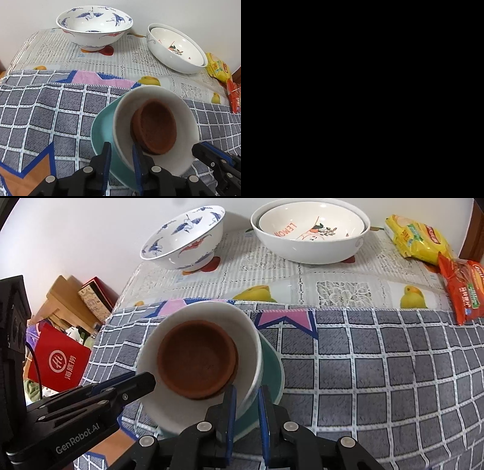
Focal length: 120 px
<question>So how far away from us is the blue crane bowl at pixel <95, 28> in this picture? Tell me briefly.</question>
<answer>Around 32 cm.</answer>
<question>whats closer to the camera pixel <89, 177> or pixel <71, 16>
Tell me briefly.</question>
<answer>Pixel <89, 177>, by the look of it.</answer>
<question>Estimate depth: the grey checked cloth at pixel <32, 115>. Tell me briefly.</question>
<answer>I'd say 16 cm.</answer>
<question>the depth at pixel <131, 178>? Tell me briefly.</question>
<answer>13 cm from the camera.</answer>
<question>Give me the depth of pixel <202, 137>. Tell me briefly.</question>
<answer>Approximately 23 cm.</answer>
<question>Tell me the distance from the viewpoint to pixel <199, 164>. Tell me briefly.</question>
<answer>19 cm, roughly.</answer>
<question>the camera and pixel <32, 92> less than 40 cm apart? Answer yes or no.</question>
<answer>yes</answer>
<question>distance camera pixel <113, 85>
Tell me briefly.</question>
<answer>It's about 23 cm away.</answer>
